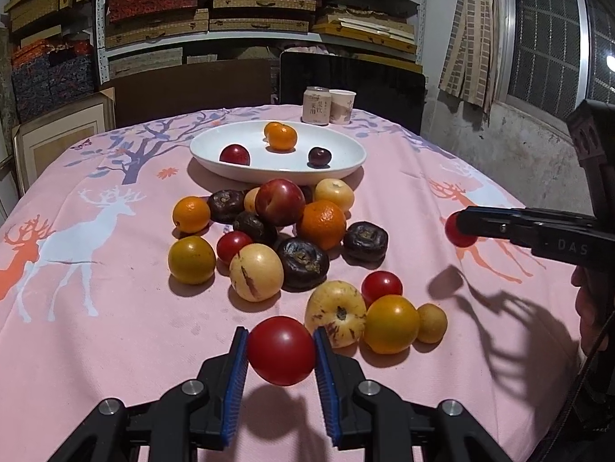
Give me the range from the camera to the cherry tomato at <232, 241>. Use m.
About 0.216 meters.

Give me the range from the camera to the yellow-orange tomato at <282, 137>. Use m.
About 0.394 meters.

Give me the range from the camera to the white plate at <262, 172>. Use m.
About 0.286 meters.

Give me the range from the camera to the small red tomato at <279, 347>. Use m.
About 0.104 meters.

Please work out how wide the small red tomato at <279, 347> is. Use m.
Close to 0.027 meters.

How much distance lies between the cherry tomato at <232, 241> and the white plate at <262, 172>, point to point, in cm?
About 10.9 centimeters, straight-line.

